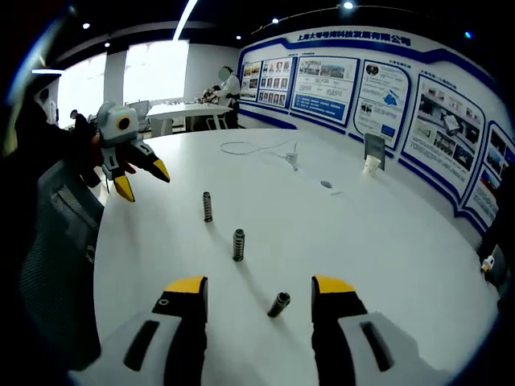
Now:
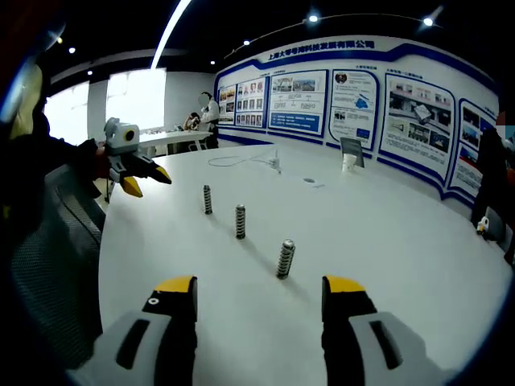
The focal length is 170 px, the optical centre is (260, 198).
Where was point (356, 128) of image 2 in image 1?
[382, 124]
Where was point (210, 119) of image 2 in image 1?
[229, 95]
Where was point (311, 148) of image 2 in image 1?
[333, 137]
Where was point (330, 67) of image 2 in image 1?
[362, 56]
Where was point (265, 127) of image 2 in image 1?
[287, 108]
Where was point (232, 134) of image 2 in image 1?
[253, 111]
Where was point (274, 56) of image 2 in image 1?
[304, 37]
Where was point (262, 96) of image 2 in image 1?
[288, 76]
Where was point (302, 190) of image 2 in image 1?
[317, 194]
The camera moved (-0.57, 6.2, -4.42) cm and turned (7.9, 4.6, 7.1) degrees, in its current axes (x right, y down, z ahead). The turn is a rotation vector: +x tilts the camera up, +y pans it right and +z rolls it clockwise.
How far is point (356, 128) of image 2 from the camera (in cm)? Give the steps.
In image 1: (382, 124)
Lens distortion: too large to triangulate
Depth ~ 173.2 cm
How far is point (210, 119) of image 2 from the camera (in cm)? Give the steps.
In image 1: (229, 95)
Lens distortion: too large to triangulate
Depth ~ 240.3 cm
